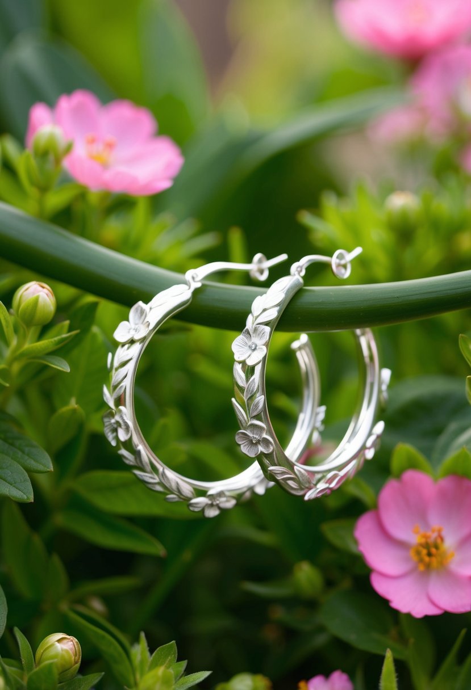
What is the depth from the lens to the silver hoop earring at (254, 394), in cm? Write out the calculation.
Edge pixels: (300, 259), (321, 496)
Physical span parallel to the image plane ≈ 4.2 cm
Apparent span = √((321 − 300)² + (496 − 259)²) = 238 px
Focal length ≈ 1940 px
Depth = focal length × physical span / apparent span = 1940 × 4.2 / 238 = 34.2 cm
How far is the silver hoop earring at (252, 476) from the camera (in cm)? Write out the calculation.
Edge pixels: (212, 263), (212, 517)
Physical span parallel to the image plane ≈ 4.5 cm
Apparent span = 517 − 263 = 254 px
Depth = focal length × physical span / apparent span = 1940 × 4.5 / 254 = 34.4 cm
